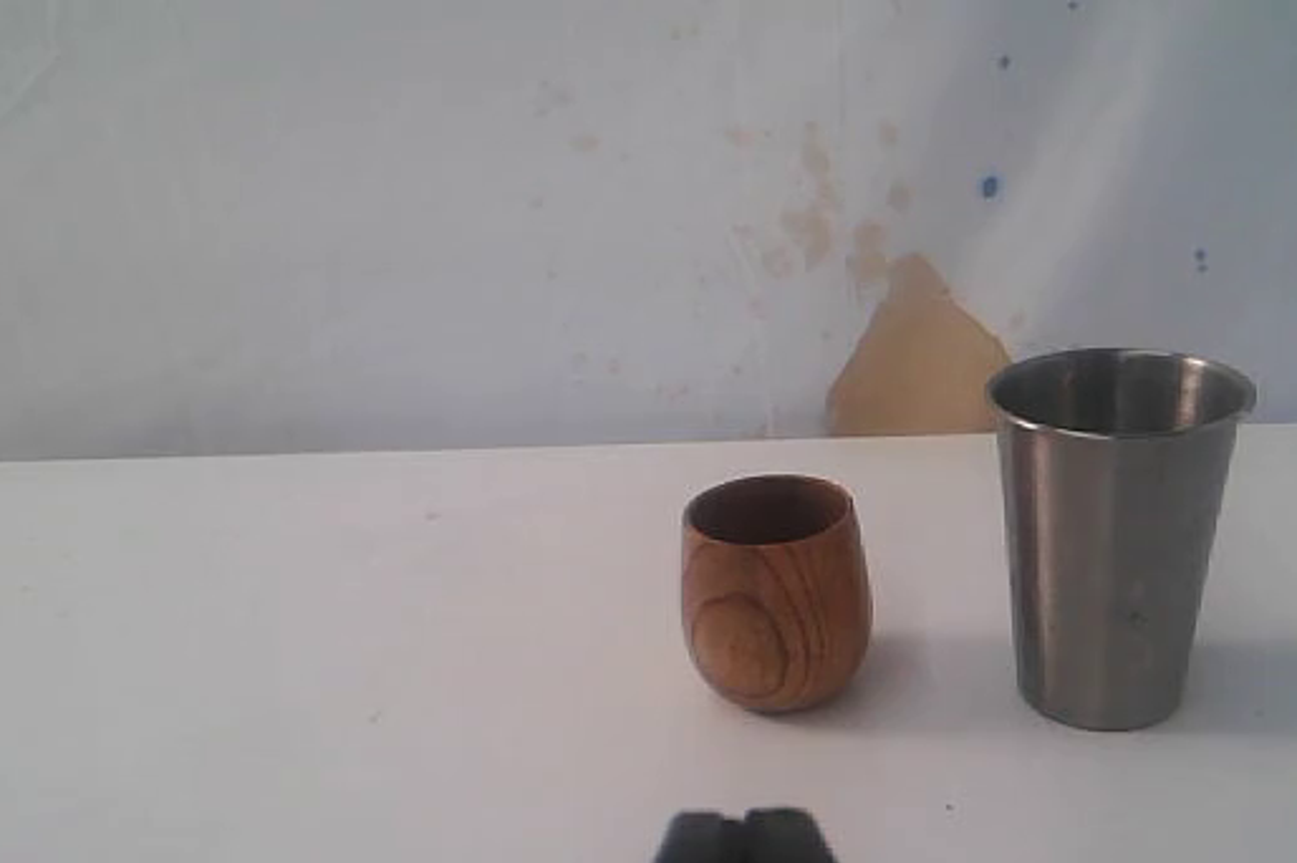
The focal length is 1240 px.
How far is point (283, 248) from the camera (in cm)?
77.6
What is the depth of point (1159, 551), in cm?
41.0
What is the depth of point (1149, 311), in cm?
74.2
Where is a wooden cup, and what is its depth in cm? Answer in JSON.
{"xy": [775, 594], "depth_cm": 44.3}
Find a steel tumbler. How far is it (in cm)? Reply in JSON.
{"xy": [1121, 536], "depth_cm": 40.7}
